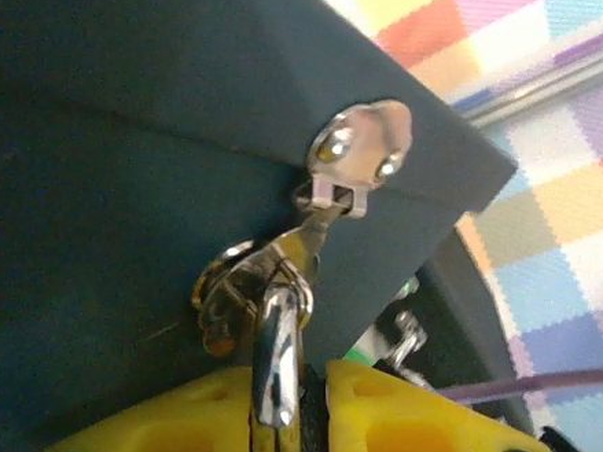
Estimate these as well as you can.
The depth of the surface at <508, 28> is 25.1 inches.
Measured from the camera, the surface at <235, 313> is 3.3 inches away.
In this image, the depth of the padlock at pixel <276, 334> is roughly 2.7 inches.
